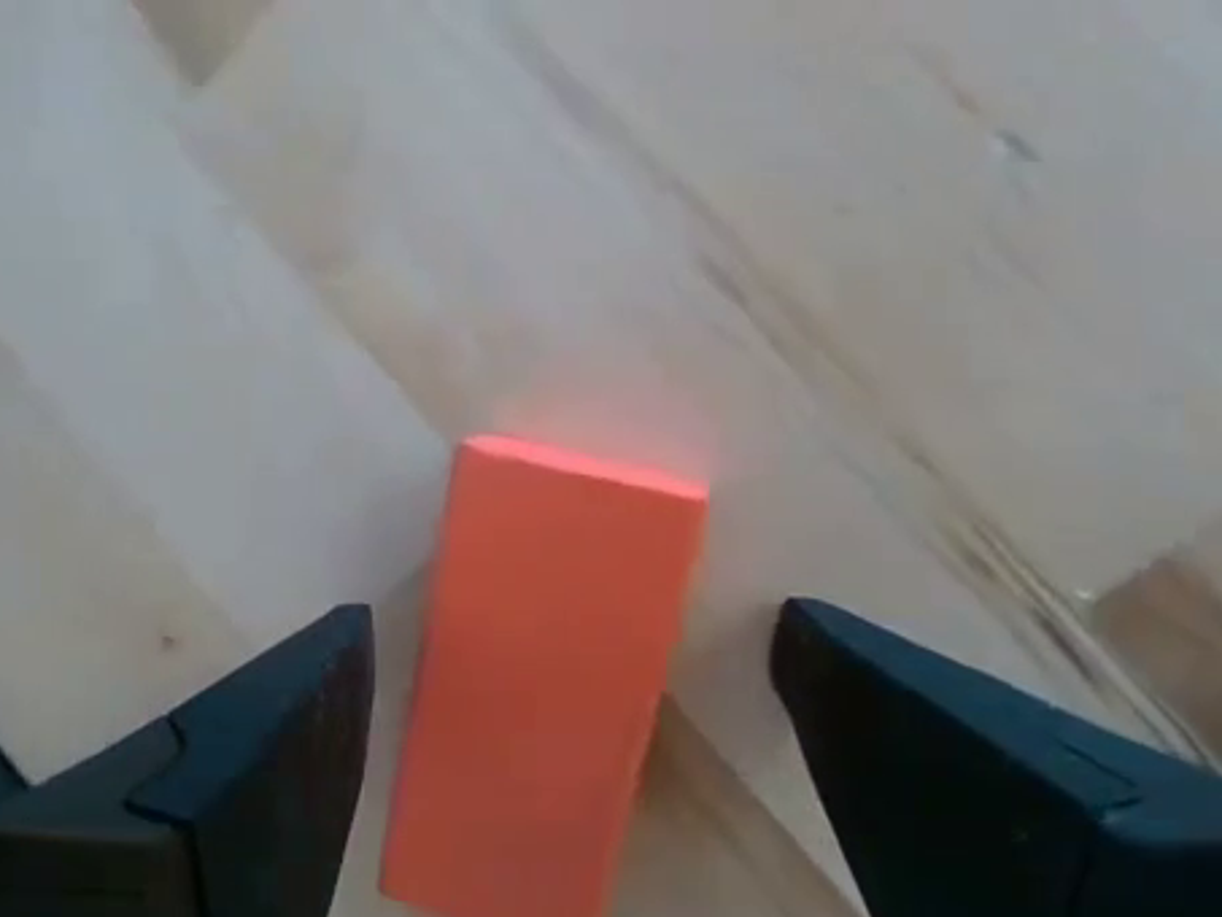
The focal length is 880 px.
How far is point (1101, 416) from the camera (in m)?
0.090
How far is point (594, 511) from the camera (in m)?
0.091
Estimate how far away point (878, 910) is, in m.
0.086
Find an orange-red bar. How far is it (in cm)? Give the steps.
Pixel: (546, 699)
Edge pixels: (418, 671), (655, 725)
Apparent size = √((655 − 418)² + (725 − 671)²) = 243 px
Actual size ≈ 2.6 cm
Depth = focal length × actual size / apparent size = 880 × 2.6 / 243 = 9.4 cm
